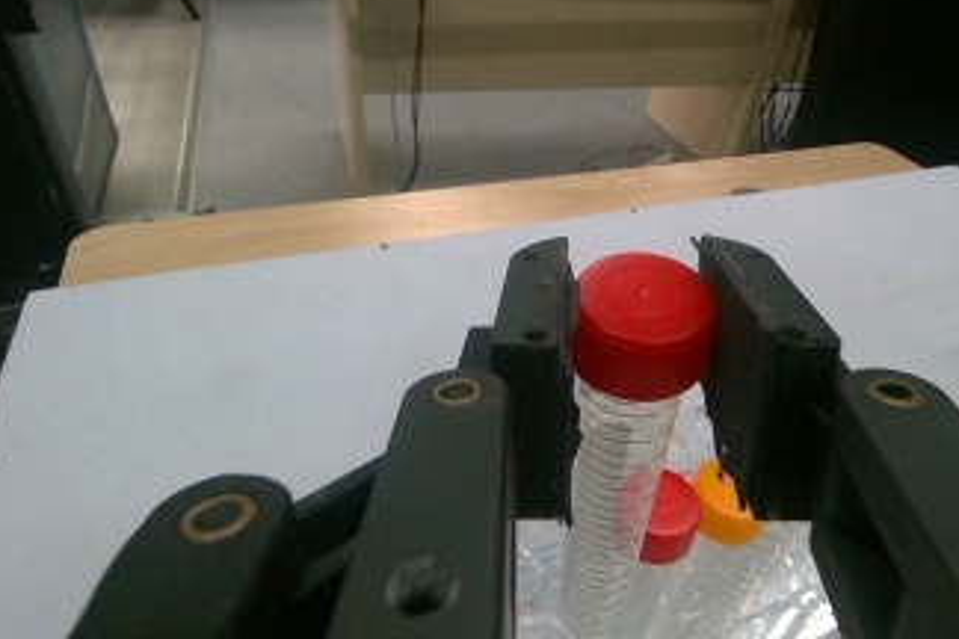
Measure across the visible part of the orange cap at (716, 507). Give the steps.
Actual span ≈ 1.9 cm
Opposite edges: (696, 476), (740, 542)
Span in pixels = sqrt((740 - 696)^2 + (542 - 476)^2) = 79 px
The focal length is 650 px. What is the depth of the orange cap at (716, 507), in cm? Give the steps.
Depth = focal length * actual span / span in pixels = 650 * 1.9 / 79 = 15.6 cm
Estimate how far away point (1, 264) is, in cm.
121.3
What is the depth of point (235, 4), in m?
3.13
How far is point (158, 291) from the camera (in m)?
0.38
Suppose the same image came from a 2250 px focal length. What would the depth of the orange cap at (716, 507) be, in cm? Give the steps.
Depth = focal length * actual span / span in pixels = 2250 * 1.9 / 79 = 54.1 cm
